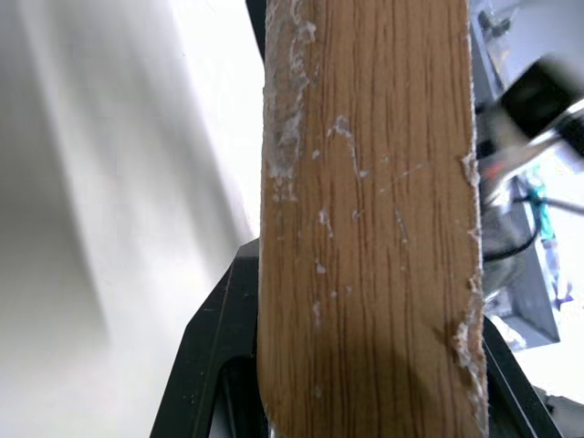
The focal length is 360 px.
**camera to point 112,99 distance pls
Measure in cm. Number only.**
18.6

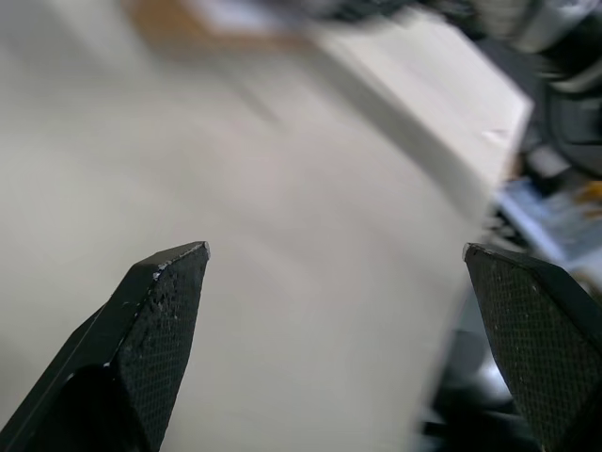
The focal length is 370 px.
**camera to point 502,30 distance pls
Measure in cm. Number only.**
28.2

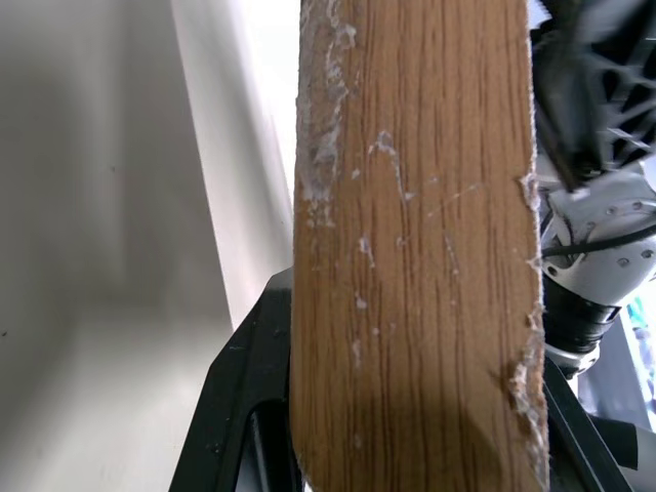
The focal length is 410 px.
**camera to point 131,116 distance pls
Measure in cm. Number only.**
13.0

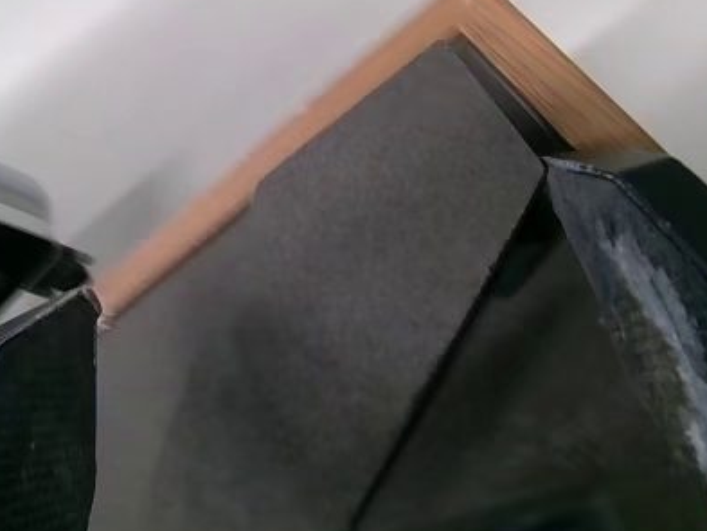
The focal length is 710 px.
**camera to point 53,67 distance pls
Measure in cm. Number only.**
33.8

